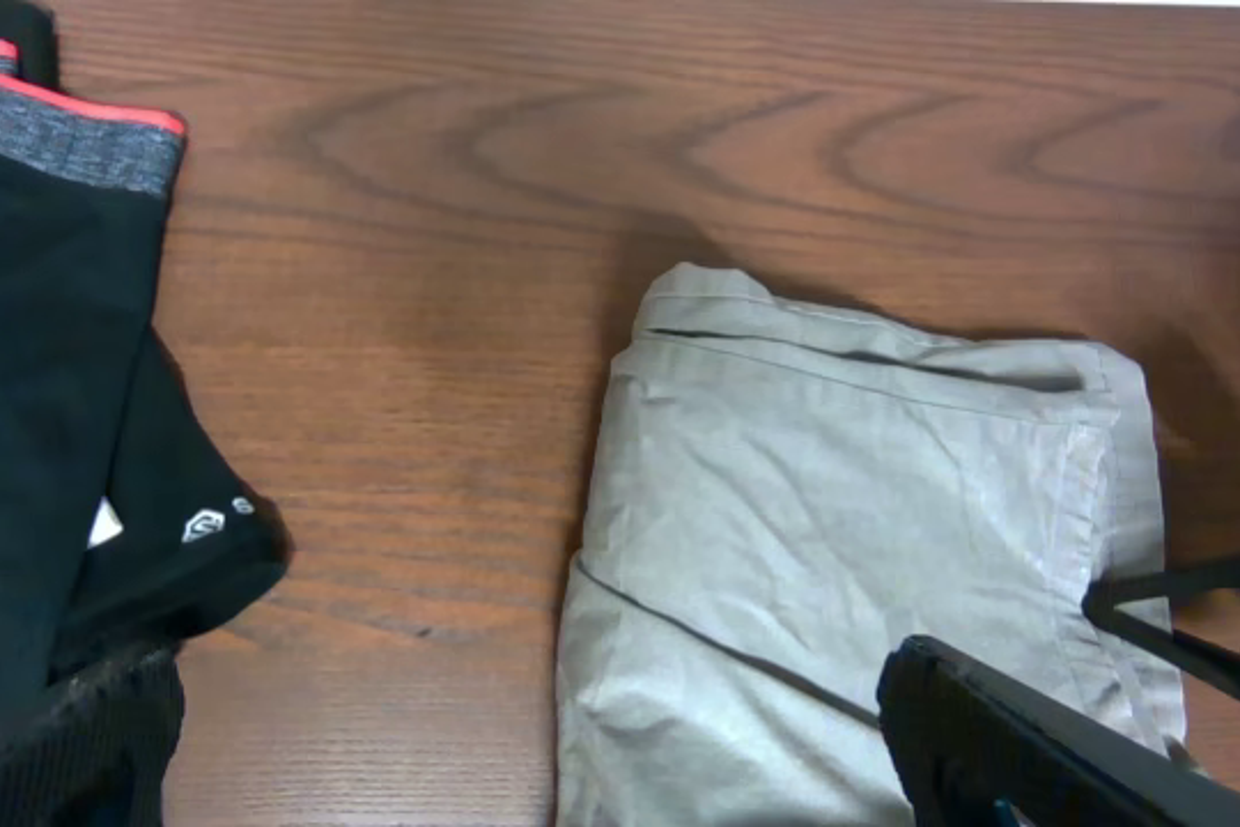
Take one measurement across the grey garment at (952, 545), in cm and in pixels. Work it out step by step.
Real size: about 27.8 cm
Edge pixels: (584, 545), (1160, 545)
Apparent size = 1160 - 584 = 576 px
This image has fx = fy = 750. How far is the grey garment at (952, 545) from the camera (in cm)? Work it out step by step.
Distance from the camera = focal length * real size / apparent size = 750 * 27.8 / 576 = 36.2 cm
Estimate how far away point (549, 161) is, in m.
0.40
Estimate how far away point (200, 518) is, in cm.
32.7
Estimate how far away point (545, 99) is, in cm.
40.3
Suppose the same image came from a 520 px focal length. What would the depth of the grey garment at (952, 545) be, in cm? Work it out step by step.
Distance from the camera = focal length * real size / apparent size = 520 * 27.8 / 576 = 25.1 cm
